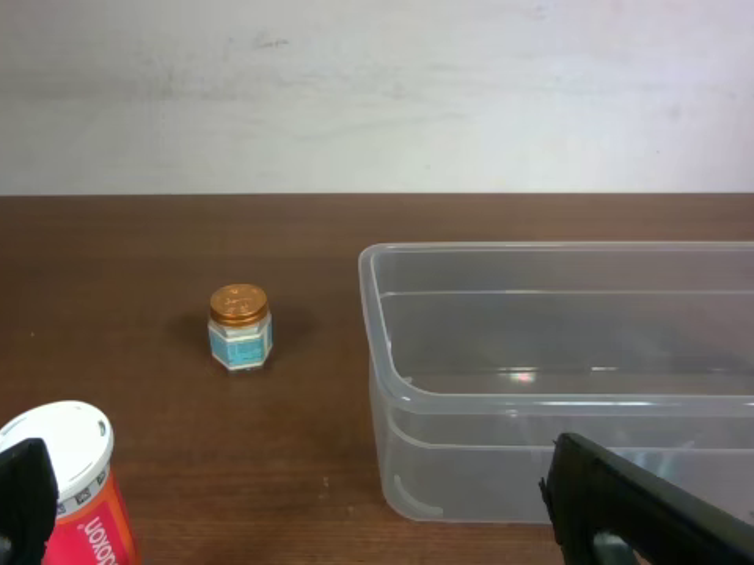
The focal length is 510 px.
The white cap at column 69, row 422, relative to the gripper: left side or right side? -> left
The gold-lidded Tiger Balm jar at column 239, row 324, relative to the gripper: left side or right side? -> left
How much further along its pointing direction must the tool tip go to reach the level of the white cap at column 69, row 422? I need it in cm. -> around 5.5 centimeters
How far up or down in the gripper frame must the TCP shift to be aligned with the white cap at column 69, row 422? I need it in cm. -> 3.9 centimeters down
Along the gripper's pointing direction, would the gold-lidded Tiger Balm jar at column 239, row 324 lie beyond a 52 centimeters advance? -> no
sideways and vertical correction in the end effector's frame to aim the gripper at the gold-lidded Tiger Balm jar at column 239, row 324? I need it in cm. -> 4.4 centimeters left, 10.1 centimeters down
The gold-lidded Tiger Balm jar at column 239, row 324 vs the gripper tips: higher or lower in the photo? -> higher
